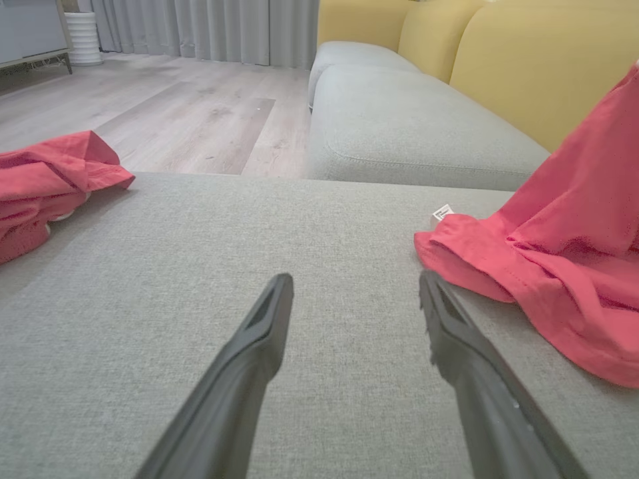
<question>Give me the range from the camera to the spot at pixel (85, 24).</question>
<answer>Approximately 265 cm.</answer>
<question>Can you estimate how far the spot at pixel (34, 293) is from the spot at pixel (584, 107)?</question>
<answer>Looks like 97 cm.</answer>
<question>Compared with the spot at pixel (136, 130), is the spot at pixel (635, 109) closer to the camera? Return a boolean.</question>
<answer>True</answer>
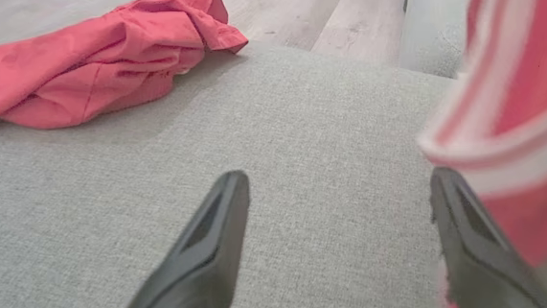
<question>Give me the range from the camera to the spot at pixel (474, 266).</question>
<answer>Approximately 7 cm.</answer>
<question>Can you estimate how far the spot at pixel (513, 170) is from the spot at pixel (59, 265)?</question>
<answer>Looks like 22 cm.</answer>
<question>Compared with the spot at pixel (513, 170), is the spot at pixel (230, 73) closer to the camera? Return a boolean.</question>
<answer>False</answer>
